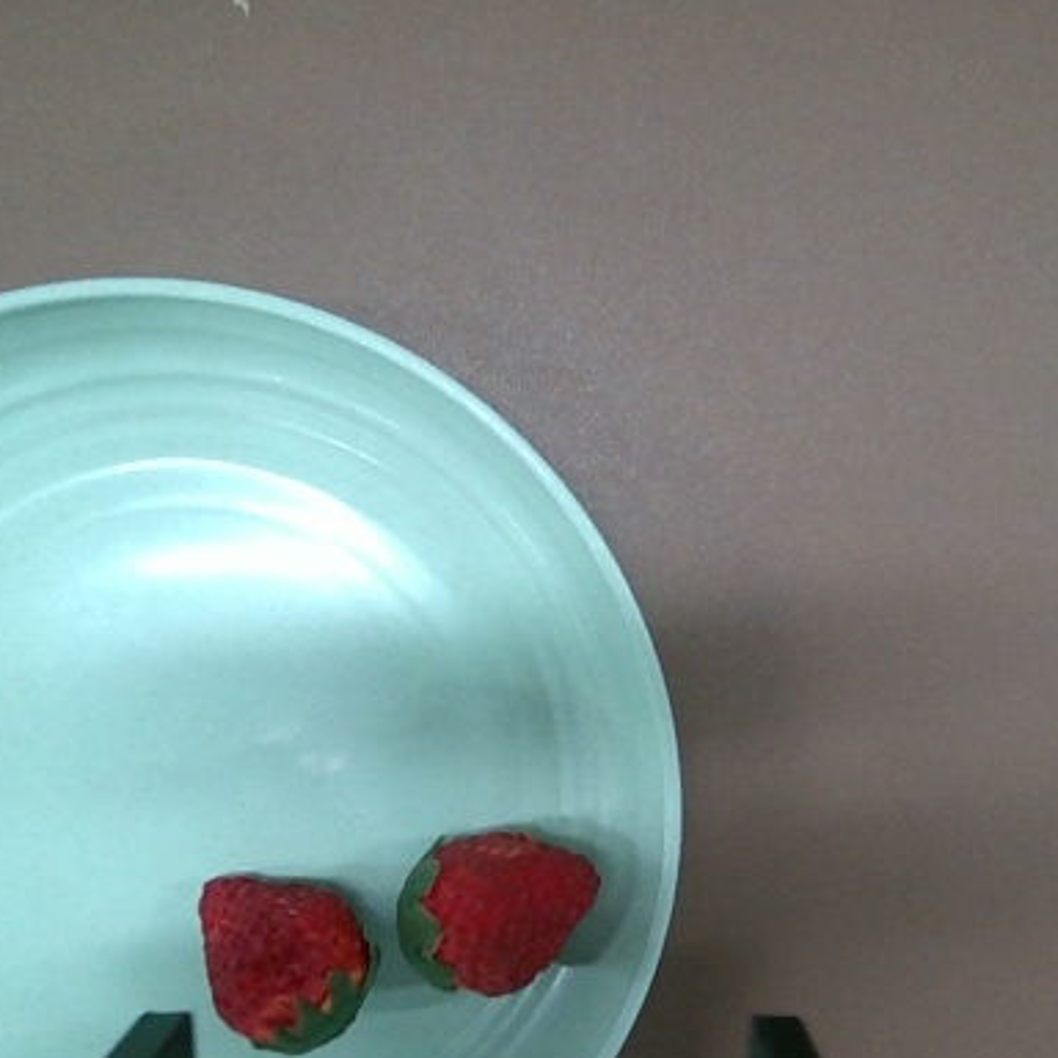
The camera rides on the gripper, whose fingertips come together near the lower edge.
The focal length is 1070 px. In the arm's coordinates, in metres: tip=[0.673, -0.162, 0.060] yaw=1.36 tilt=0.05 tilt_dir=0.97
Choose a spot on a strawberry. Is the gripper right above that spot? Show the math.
Strawberry: pixel (491, 902)
Spot straight below the gripper: (476, 958)
Error right in the image ≈ 0.003 m
Error up in the image ≈ 0.011 m
Image right, in the arm's axes = (cos(yaw), sin(yaw)) = (cos(1.36), sin(1.36)) = (0.209, 0.978)
Image up, in the arm's axes = (-sin(yaw), cos(yaw)) = (-0.978, 0.209)
Move = error right * image right + error up * image up = 0.003 * (0.209, 0.978) + 0.011 * (-0.978, 0.209) = (-0.010, 0.005) m
New position = tip + move = (0.673, -0.162) + (-0.010, 0.005) = (0.663, -0.157) m
Distance to move = sqrt((-0.010)^2 + 0.005^2) = 0.011 m
Lined up (within 0.02 m)? 0.011 < 0.02, so yes
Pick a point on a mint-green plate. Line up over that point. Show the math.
Mint-green plate: pixel (111, 593)
Spot straight below the gripper: (476, 958)
Error right in the image ≈ -0.071 m
Error up in the image ≈ 0.069 m
Image right, in the arm's axes = (cos(yaw), sin(yaw)) = (cos(1.36), sin(1.36)) = (0.209, 0.978)
Image up, in the arm's axes = (-sin(yaw), cos(yaw)) = (-0.978, 0.209)
Move = error right * image right + error up * image up = -0.071 * (0.209, 0.978) + 0.069 * (-0.978, 0.209) = (-0.082, -0.055) m
New position = tip + move = (0.673, -0.162) + (-0.082, -0.055) = (0.591, -0.217) m
Distance to move = sqrt((-0.082)^2 + (-0.055)^2) = 0.099 m
Lined up before the move (within 0.02 m)? 0.099 >= 0.02, so no
